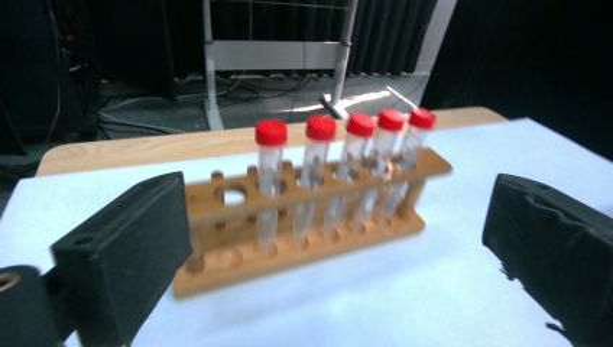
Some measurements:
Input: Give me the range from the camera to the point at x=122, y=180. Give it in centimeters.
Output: About 33.6 cm
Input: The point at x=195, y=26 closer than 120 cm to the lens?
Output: No
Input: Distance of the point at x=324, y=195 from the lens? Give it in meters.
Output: About 0.233 m
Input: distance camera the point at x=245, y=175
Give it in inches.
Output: About 9.1 in
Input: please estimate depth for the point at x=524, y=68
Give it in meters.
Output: About 1.252 m
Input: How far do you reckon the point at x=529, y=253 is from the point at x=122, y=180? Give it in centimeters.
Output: About 36.4 cm
